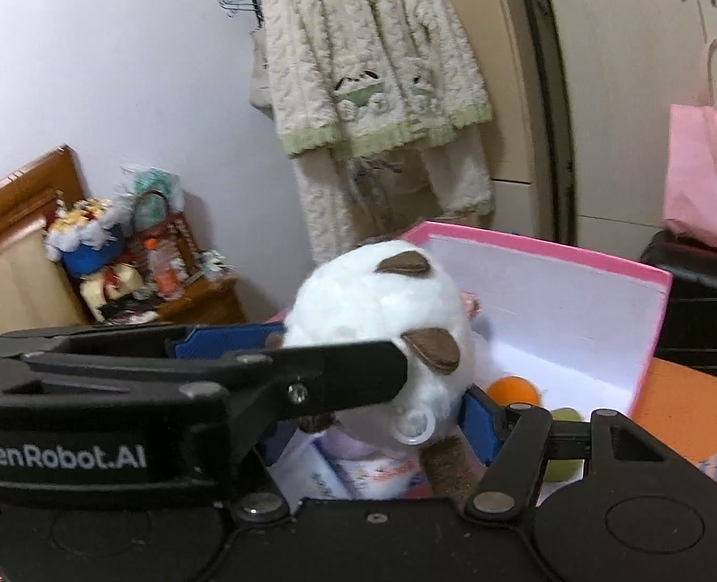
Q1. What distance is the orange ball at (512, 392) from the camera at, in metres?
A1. 0.221 metres

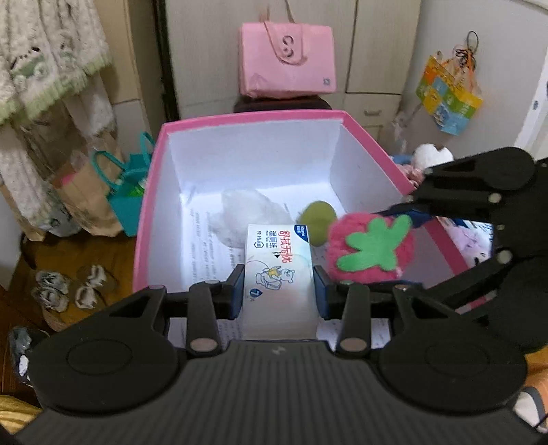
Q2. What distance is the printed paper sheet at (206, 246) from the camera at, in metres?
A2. 0.268 metres

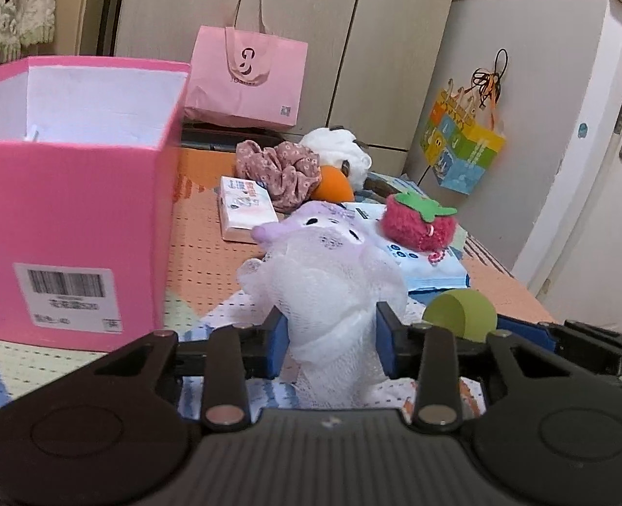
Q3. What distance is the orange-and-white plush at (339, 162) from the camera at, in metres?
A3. 0.371 metres

